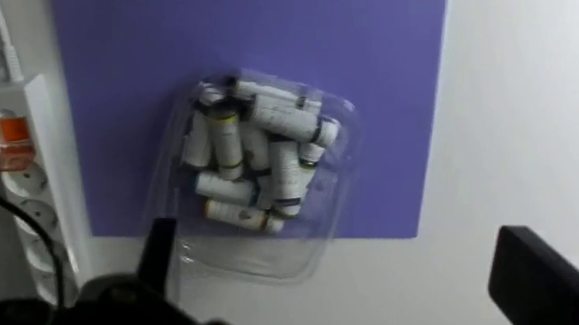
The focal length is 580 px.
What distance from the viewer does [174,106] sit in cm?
52.1

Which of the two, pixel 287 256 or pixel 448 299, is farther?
pixel 448 299

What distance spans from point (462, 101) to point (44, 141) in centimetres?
37.2

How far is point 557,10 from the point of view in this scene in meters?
0.506

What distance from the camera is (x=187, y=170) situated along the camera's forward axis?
550 mm

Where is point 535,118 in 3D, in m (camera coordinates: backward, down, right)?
(-0.549, -0.039, 0.218)

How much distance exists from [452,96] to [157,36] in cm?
26.3

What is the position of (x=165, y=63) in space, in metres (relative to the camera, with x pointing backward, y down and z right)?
(-0.503, -0.087, -0.109)

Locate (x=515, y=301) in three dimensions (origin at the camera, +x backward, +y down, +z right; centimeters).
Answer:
(-15.4, 3.5, 5.7)

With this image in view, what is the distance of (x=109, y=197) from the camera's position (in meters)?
0.561

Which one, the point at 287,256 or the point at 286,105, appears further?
the point at 287,256

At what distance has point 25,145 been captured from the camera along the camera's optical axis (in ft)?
1.618

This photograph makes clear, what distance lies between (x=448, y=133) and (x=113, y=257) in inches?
13.96

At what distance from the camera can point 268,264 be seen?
60.6 cm

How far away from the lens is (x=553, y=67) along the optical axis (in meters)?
0.528

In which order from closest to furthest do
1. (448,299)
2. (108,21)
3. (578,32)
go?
(108,21) < (578,32) < (448,299)

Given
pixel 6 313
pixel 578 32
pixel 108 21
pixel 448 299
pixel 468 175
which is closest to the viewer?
pixel 6 313

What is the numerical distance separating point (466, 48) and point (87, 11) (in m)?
0.321

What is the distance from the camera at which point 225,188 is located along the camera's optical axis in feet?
1.749

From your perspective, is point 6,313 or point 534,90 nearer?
point 6,313

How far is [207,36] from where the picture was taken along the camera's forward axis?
0.495 metres

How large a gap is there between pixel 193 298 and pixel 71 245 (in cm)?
14.7

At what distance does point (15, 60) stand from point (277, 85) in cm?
22.5
